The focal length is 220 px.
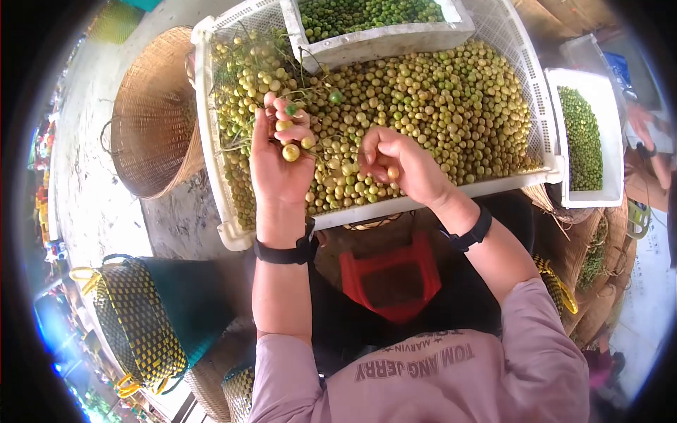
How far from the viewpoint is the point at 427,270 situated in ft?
2.252

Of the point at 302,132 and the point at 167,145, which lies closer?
the point at 302,132

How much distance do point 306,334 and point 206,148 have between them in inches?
16.57

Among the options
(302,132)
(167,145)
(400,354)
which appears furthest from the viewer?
(167,145)

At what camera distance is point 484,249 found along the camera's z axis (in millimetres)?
266

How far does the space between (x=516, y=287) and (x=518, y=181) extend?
237 mm

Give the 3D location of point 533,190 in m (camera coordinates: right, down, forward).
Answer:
(0.536, -0.091, 0.489)

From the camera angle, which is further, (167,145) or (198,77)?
(167,145)

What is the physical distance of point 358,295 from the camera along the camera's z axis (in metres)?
0.678

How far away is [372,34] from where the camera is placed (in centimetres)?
24.4

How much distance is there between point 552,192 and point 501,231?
0.573 meters

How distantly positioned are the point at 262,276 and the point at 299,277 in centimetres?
5.3

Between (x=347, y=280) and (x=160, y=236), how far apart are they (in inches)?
51.94

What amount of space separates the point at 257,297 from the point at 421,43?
0.512 m

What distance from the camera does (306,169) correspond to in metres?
0.244

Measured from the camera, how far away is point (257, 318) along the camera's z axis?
29.5 cm

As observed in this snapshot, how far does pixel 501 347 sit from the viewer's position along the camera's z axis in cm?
20.2

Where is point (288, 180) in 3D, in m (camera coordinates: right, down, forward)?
(-0.076, -0.045, 0.236)

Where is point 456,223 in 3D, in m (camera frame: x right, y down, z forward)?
(0.137, 0.004, 0.273)

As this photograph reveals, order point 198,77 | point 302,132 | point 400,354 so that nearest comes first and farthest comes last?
1. point 302,132
2. point 400,354
3. point 198,77

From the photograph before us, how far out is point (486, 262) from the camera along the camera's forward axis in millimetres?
275

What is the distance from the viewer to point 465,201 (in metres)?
0.257
